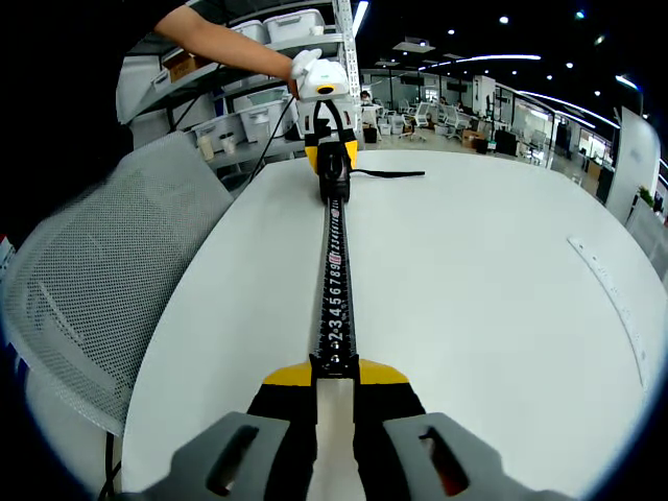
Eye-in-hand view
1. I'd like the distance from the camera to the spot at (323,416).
116 millimeters
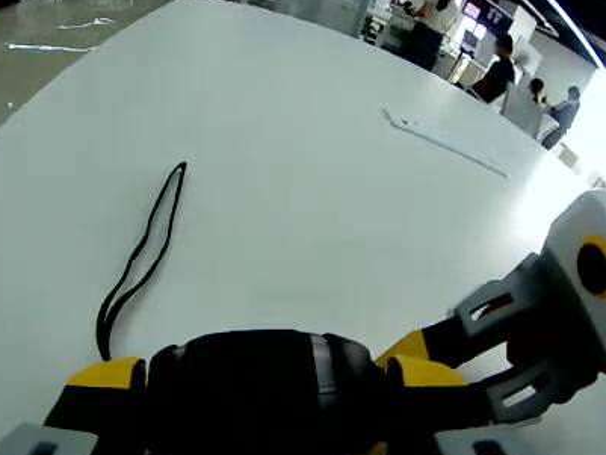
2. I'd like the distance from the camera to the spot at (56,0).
2458 millimeters
